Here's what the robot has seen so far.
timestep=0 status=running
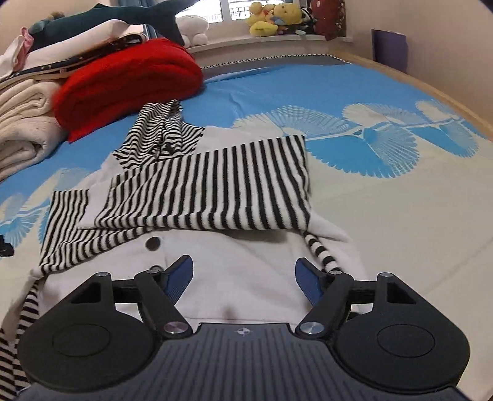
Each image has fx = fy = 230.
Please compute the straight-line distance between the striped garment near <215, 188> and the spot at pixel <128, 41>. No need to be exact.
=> 786 mm
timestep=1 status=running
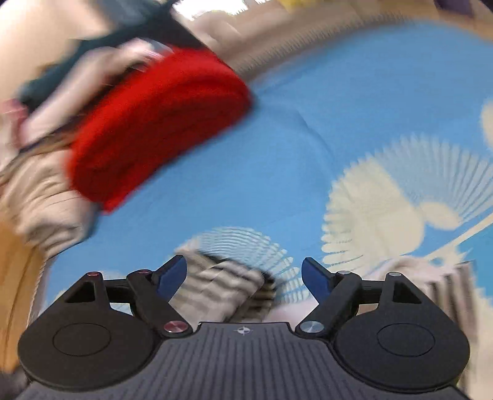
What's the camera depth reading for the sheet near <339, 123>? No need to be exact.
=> That's 356 mm.
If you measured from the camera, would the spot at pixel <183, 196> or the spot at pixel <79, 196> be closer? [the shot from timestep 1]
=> Should be the spot at pixel <183, 196>.
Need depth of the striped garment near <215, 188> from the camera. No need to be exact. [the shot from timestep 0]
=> It's about 337 mm away.
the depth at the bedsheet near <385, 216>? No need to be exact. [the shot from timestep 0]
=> It's 276 mm away.
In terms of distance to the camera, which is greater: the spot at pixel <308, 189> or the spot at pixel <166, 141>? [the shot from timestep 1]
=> The spot at pixel <166, 141> is the farther one.
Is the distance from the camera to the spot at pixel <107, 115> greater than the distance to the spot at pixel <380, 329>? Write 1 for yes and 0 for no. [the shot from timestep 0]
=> 1
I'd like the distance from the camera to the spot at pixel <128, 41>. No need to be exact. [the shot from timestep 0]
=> 625 mm or so.
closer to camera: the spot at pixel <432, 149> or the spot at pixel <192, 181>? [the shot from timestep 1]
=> The spot at pixel <432, 149>, by the look of it.
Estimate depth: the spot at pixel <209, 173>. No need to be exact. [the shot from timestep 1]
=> It's 471 mm away.
